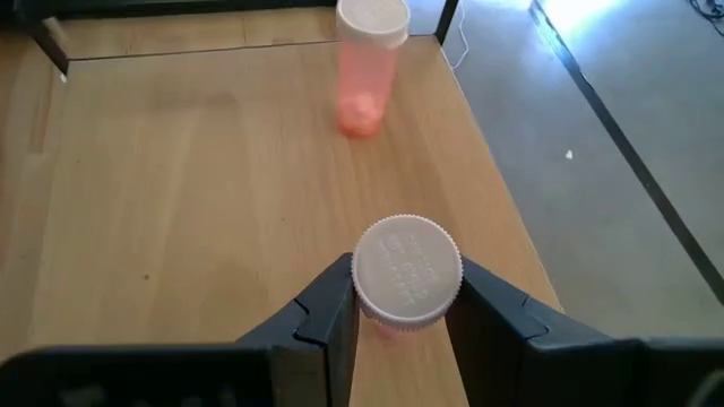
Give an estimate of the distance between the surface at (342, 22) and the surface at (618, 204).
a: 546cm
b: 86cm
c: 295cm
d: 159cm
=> d
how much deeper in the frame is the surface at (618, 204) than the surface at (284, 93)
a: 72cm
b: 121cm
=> b
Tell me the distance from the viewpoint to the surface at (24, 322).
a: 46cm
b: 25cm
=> b
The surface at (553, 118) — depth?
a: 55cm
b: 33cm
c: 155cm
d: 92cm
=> c
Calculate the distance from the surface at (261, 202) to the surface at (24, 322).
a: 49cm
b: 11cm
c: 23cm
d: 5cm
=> c
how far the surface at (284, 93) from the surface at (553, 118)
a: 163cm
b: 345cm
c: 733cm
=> a
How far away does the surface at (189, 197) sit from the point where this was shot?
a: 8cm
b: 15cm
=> b
